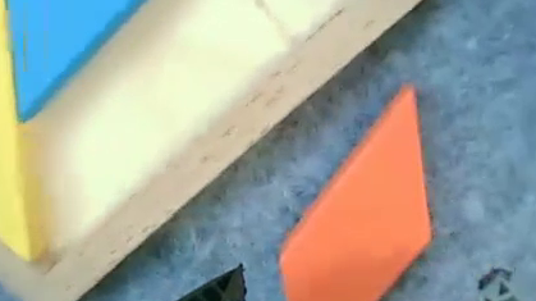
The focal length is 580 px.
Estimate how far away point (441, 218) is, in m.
0.141
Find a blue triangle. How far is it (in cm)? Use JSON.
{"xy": [63, 4], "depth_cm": 11.9}
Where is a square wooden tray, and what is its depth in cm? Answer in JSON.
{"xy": [282, 103], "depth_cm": 12.7}
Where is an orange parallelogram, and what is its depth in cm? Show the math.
Position in the image: (358, 231)
Endpoints: (317, 199), (407, 268)
Apparent size = √((407 − 317)² + (268 − 199)²) = 113 px
Real size ≈ 2.7 cm
Depth = focal length × real size / apparent size = 580 × 2.7 / 113 = 13.9 cm
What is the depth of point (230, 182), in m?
0.142
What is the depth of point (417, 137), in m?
0.126
